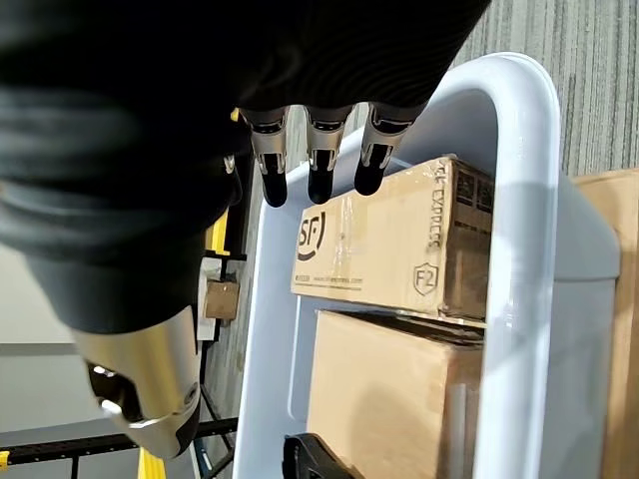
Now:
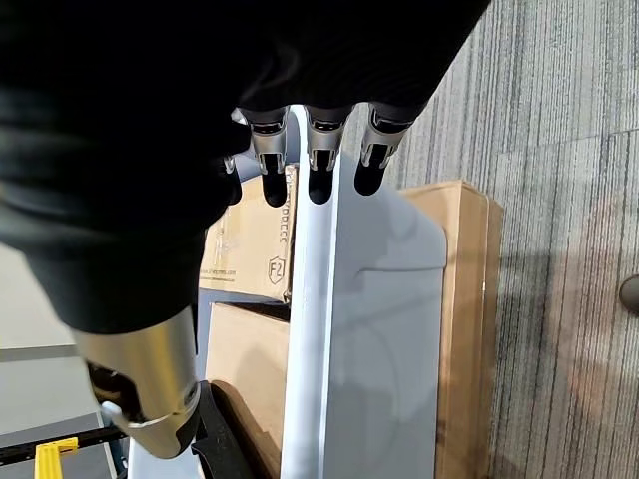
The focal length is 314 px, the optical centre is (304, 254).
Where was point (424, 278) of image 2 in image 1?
[599, 291]
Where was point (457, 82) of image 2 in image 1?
[601, 57]
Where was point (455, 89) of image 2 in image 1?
[599, 65]
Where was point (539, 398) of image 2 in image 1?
out of view
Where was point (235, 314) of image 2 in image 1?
[346, 324]
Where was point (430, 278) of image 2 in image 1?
[604, 291]
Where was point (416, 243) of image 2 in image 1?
[595, 248]
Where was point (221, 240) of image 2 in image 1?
[341, 246]
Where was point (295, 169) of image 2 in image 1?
[450, 161]
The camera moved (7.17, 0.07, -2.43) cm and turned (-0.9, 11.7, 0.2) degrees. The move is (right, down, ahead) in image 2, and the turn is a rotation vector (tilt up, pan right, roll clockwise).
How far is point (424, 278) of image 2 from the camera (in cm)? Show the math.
In image 1: (599, 291)
Lens distortion: small
Corrected for the turn = (599, 291) rotated by (0.9, -11.7, -0.2) degrees = (496, 280)
Disparity in x = 496 − 424 = 72 px
Pixels from centre = 496 − 304 = 192 px
Depth = (focal length × move right − pixels from centre × move ahead) / disparity = (314 × 7.17 − 192 × (-2.43)) / 72 = (2251.38 − (-466.56)) / 72 = 2717.94 / 72 = 37.7 cm
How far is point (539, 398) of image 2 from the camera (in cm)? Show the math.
In image 1: out of view, so can't triangulate
Estimated depth ≈ 45.8 cm
